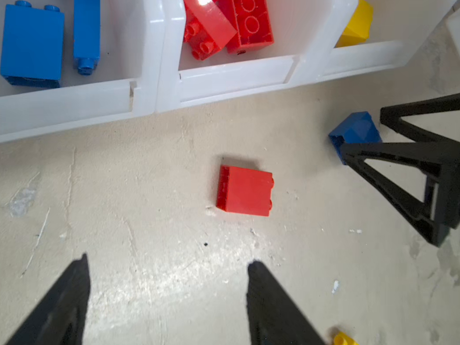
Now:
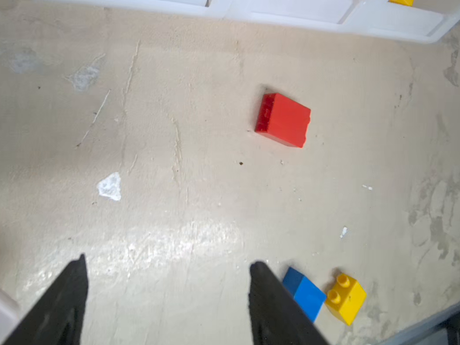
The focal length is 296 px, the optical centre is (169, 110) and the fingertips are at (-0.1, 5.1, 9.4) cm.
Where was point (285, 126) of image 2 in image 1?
[245, 198]
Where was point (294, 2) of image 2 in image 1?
[227, 78]
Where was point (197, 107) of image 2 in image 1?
[148, 198]
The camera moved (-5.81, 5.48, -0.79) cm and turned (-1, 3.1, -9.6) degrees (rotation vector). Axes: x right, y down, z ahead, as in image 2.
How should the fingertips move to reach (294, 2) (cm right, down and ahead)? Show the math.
Same point in image 1: (227, 78)
Lens distortion: small
Without the rotation = (227, 78) rotated by (1, -3.1, 9.6) degrees = (216, 82)
Disparity in y = 82 - 2 = 80 px
Pixels from centre = 82 - 110 = -28 px
Depth = (focal length * move down - pixels from centre * move ahead) / disparity = (296 * 5.48 - (-28) * (-0.79)) / 80 = (1622.08 - 22.12) / 80 = 1599.96 / 80 = 20.0 cm
Right of the camera ~ 8.5 cm
Down from the camera ~ -6.8 cm
From the fingertips = (right, down, depth) - fingertips = (8.5, -6.8, 20.0) - (-0.1, 5.1, 9.4) = (8.6, -11.9, 10.6) cm
Would closing now pinch that exact spot? no
